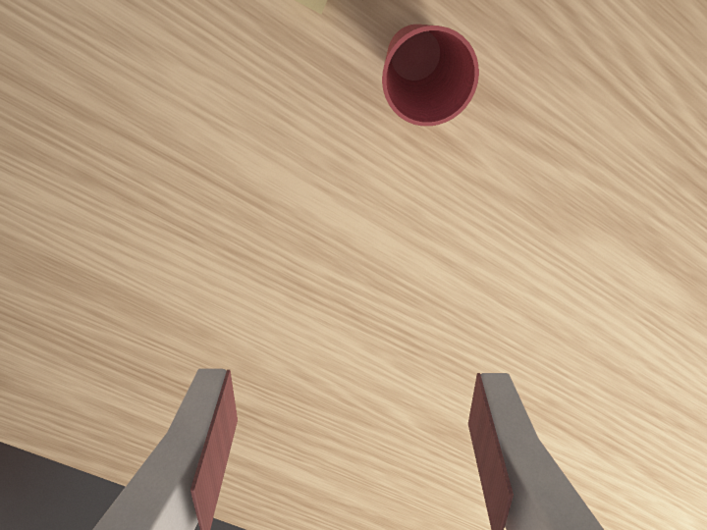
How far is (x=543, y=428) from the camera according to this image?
700 millimetres

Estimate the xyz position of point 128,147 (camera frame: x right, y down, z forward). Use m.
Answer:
(-0.211, -0.110, 0.498)

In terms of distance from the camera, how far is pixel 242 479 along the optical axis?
0.745 m

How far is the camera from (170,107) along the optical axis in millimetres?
480

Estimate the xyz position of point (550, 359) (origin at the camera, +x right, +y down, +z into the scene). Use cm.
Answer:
(23.6, 11.4, 63.9)

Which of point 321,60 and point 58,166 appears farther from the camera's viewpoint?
point 58,166

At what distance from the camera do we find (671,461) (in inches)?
29.01

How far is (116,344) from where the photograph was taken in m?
0.619

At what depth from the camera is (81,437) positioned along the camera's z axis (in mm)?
697

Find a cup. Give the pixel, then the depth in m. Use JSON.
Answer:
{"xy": [429, 74], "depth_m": 0.464}

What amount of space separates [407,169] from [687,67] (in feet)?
0.852

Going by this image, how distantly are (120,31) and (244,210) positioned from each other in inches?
7.37

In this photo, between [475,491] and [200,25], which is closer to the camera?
[200,25]

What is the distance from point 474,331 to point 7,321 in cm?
53.1

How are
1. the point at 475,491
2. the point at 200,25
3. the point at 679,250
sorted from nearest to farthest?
1. the point at 200,25
2. the point at 679,250
3. the point at 475,491

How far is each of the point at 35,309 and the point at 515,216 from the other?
530mm

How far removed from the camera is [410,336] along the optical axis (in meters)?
0.618

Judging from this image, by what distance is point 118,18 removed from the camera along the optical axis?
442 millimetres
